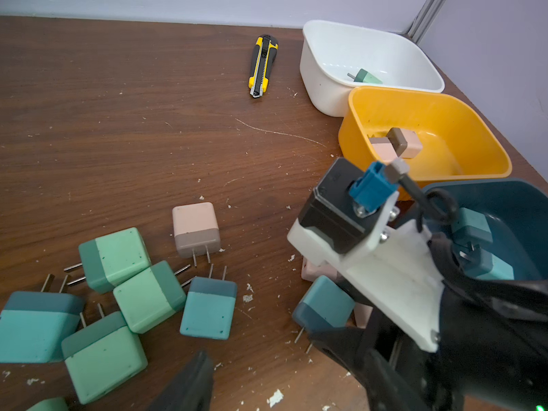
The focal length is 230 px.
Guess how far the yellow-black utility knife at x=262, y=66 is from the lens. (Unit: inches) Roughly is fine.
Answer: 15 in
how far left right up down to get on the yellow-black utility knife at x=262, y=66
(Unit: inches) Roughly is fine.
Answer: 1 in left, 5 in up
